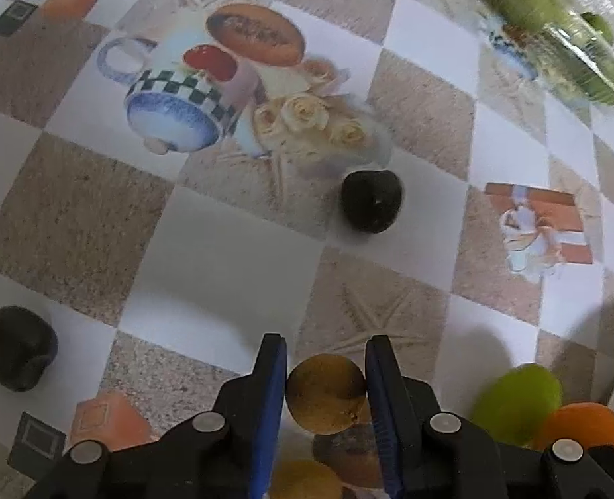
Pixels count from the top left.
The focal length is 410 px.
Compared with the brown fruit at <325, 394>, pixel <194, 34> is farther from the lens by 0.063 m.
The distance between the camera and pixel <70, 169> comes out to 0.143 m.
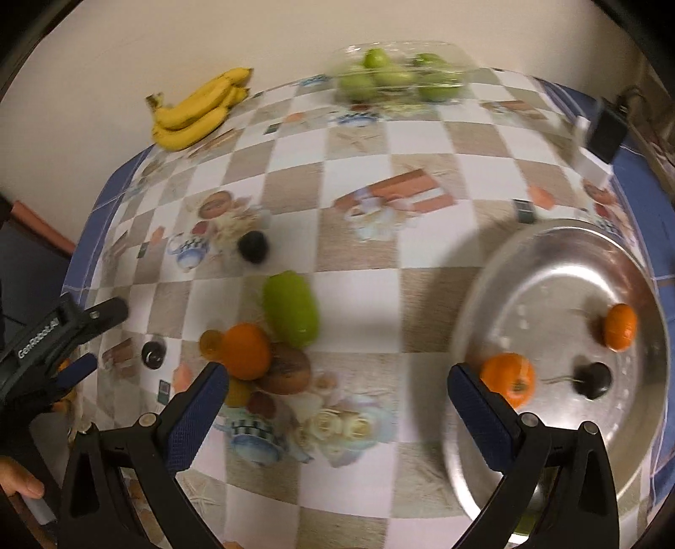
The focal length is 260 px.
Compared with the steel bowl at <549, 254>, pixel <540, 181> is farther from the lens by 0.035 m.
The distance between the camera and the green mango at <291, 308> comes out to 0.162 m.
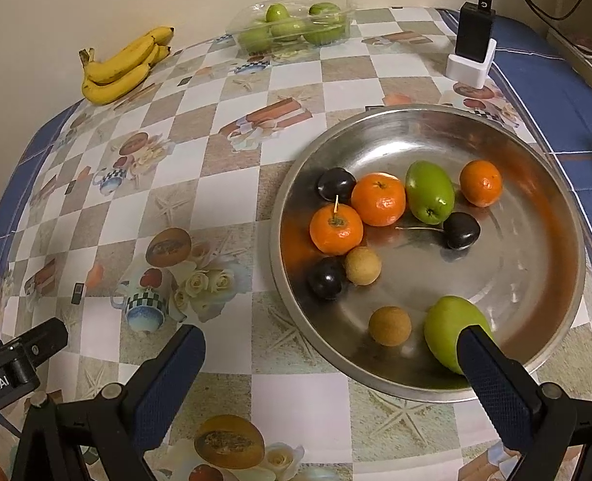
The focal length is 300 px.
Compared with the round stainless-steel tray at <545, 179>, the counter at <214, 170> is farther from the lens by 0.114 m.
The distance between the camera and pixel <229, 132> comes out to 0.310 m.
